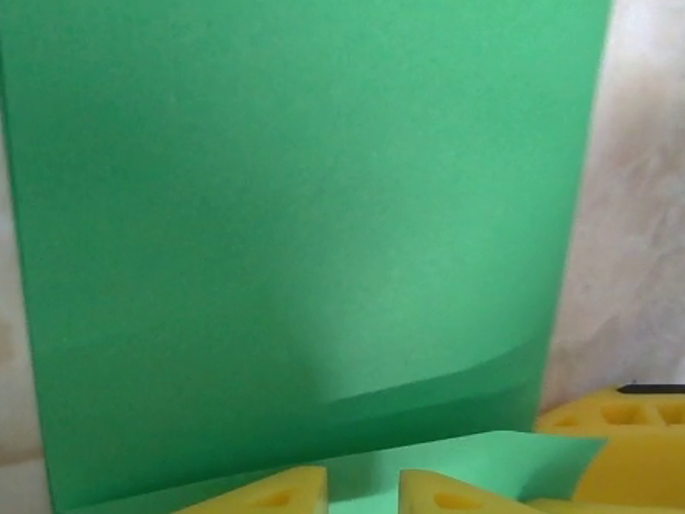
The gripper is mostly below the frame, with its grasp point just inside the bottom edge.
Q: Is the paper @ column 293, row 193 positioned to the left or right of the gripper in this frame?
A: left
Q: In the wrist camera, up or down from the end effector centerline, how far is the paper (cm)?
A: 4.4 up
